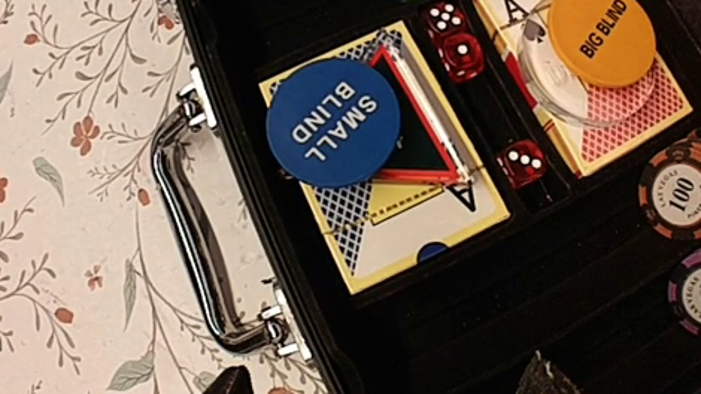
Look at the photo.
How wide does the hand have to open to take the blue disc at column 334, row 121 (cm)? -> About 5 cm.
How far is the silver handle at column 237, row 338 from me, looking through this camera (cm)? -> About 18 cm.
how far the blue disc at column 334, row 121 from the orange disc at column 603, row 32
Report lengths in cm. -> About 11 cm.
